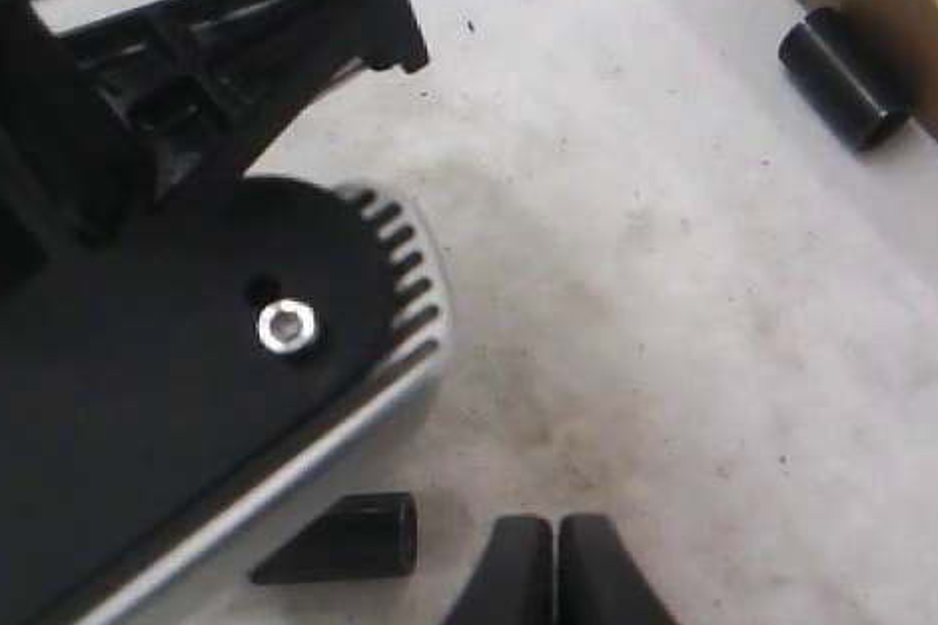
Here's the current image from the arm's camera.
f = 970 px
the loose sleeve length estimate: 3.7 cm
